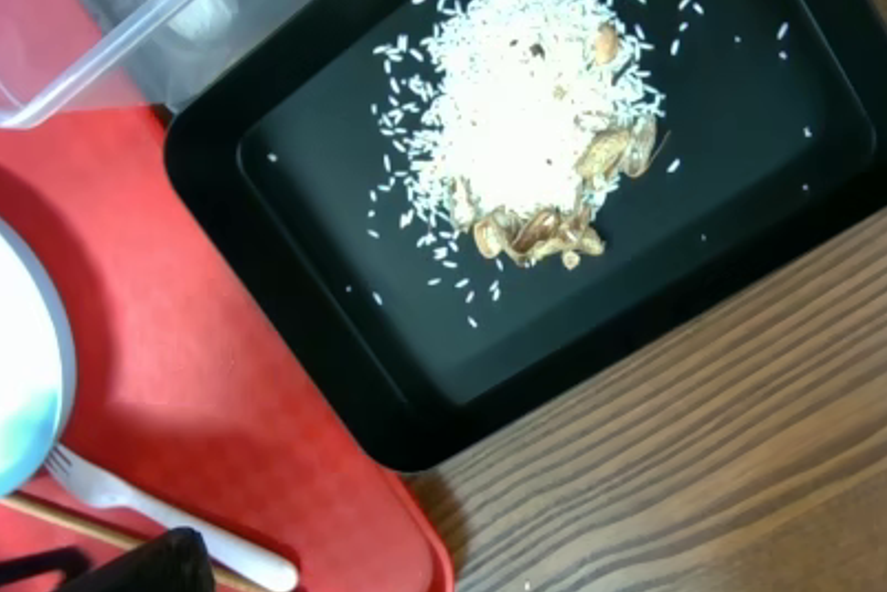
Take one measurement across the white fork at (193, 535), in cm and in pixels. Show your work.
Real size ≈ 15.4 cm
Endpoints: (46, 461), (297, 587)
Apparent size = sqrt((297 - 46)^2 + (587 - 461)^2) = 281 px
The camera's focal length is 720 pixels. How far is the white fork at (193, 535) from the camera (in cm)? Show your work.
Depth = focal length * real size / apparent size = 720 * 15.4 / 281 = 39.5 cm
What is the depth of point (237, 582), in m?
0.395
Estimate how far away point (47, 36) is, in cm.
28.4
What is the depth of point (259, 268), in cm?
32.3
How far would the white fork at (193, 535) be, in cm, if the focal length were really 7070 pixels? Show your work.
Depth = focal length * real size / apparent size = 7070 * 15.4 / 281 = 387.5 cm
